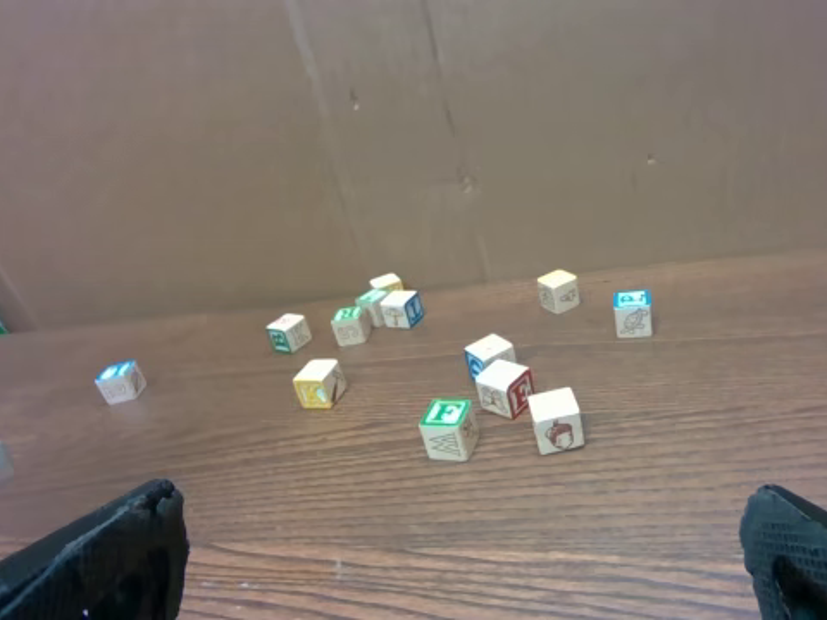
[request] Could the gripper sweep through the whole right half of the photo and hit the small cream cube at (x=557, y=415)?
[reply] Yes
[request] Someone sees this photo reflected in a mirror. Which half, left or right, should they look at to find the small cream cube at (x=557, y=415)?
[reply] Left
